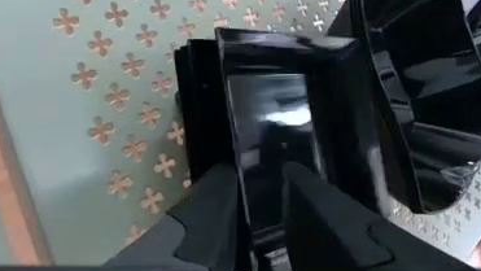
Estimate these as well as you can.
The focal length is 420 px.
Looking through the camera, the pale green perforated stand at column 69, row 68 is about one hundred fourteen millimetres away.
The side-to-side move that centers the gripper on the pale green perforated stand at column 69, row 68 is fifty-three millimetres left.
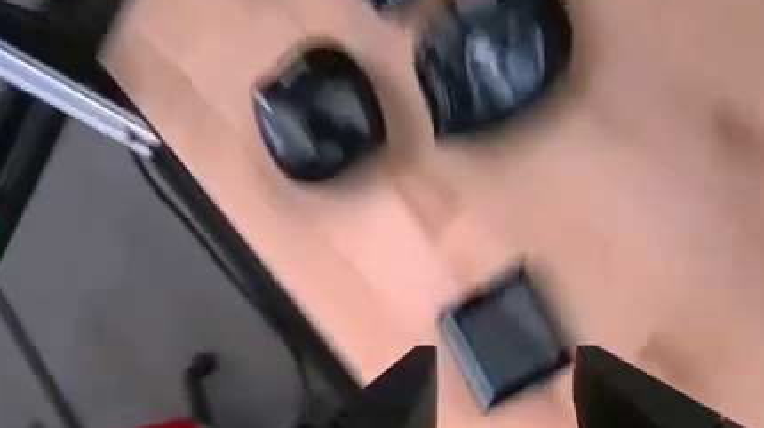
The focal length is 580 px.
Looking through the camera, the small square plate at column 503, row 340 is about three hundred twenty-two millimetres away.
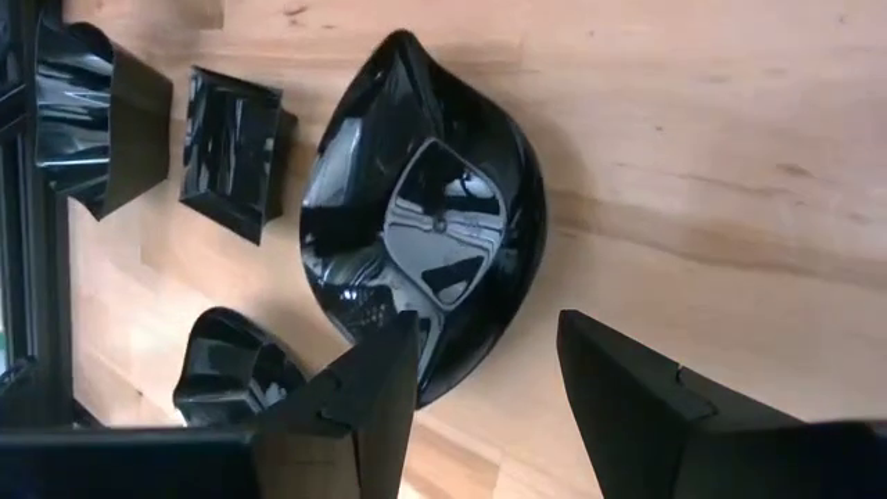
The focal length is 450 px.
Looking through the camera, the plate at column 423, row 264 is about one hundred twenty-two millimetres away.
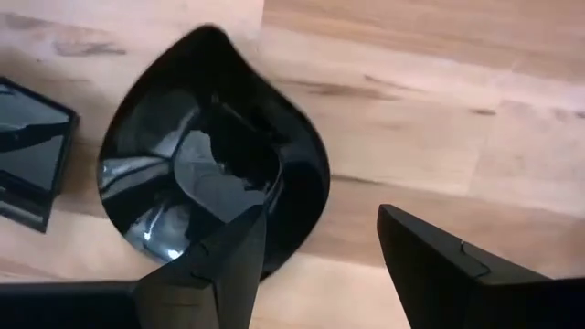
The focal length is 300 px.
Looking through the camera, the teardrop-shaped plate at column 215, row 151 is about one hundred sixteen millimetres away.
